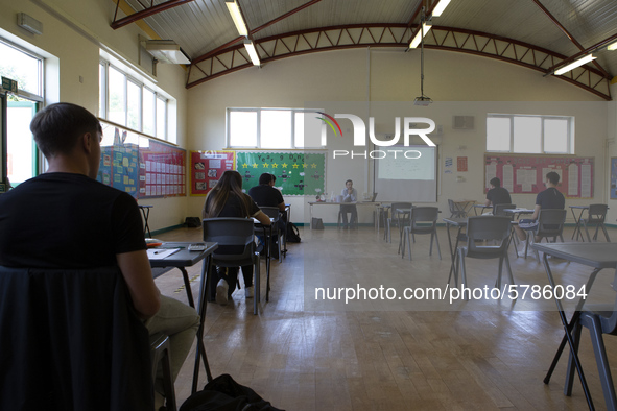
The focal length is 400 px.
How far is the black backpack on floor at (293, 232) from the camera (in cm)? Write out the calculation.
Opposite edges: (290, 222), (291, 243)
Physical size ≈ 35.2 cm
Size in pixels = √((291 − 290)² + (243 − 222)²) = 21 px
Depth = focal length × physical size / size in pixels = 400 × 35.2 / 21 = 670.5 cm
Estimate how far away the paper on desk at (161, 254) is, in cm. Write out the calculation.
Opposite edges: (146, 251), (179, 250)
Physical size ≈ 14.0 cm
Size in pixels = √((179 − 146)² + (251 − 250)²) = 33 px
Depth = focal length × physical size / size in pixels = 400 × 14.0 / 33 = 169.7 cm
